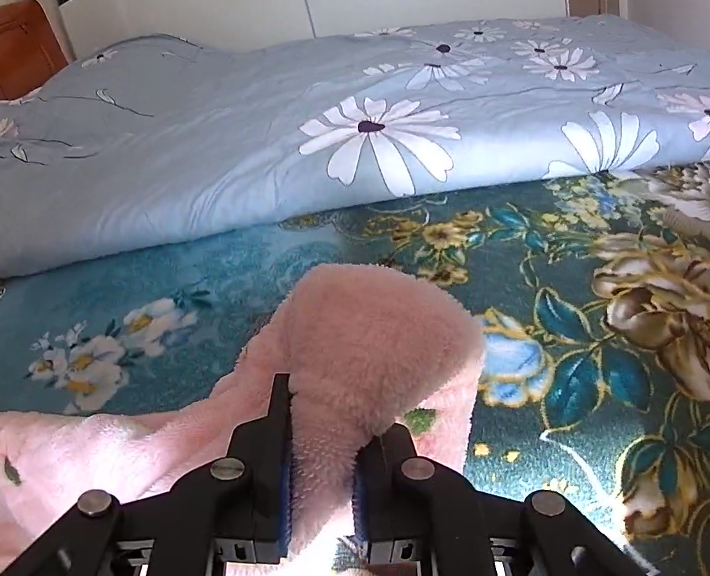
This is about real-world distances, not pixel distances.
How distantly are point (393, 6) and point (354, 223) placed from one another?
1450 mm

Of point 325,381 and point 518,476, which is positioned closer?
point 325,381

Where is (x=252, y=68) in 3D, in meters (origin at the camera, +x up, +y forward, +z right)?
(0.618, 1.064, -0.278)

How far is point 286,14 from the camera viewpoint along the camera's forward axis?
4.798ft

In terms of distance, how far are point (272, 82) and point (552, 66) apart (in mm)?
587

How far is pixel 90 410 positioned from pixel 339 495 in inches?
13.43

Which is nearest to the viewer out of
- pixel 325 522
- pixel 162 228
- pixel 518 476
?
pixel 325 522

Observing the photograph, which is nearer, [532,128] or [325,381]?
[325,381]

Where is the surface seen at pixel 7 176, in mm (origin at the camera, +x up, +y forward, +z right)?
(227, 643, -709)

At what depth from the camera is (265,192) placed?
46.9 centimetres

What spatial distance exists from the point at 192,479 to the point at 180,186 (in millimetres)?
500

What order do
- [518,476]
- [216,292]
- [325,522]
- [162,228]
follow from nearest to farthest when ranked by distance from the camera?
[325,522], [518,476], [216,292], [162,228]

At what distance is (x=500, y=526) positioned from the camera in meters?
0.070

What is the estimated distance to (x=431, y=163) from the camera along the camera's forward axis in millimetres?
445

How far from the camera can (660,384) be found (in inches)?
9.54

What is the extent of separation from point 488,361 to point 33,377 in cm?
46.2

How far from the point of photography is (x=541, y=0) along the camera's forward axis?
4.529 ft

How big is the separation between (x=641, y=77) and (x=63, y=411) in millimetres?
907

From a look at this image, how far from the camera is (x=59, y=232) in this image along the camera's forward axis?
0.518m

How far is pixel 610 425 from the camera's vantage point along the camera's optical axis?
0.233m

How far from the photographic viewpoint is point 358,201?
47.1cm

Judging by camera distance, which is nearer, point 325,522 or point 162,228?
point 325,522

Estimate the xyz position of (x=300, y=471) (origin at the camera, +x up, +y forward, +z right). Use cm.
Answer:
(-4.3, 9.3, -1.2)
